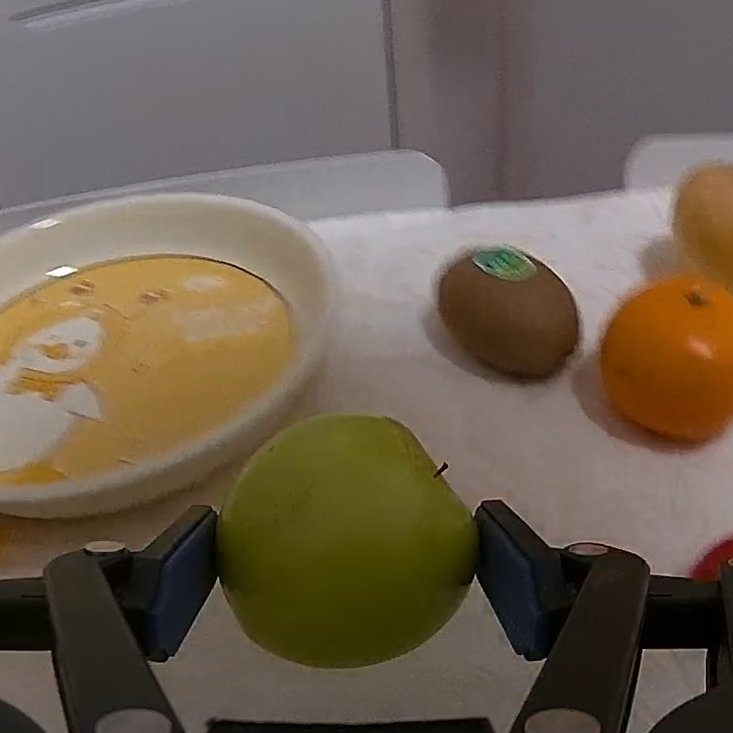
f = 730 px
What would the coordinates of the yellow-green apple be in the camera's reference frame (x right, y down, z forward), in millimeters?
(0, 33, 123)
Locate the brown kiwi in 3D relative to the camera. Output x, y, z in millimeters, where the axes are x right, y down, z forward.
(58, -15, 264)
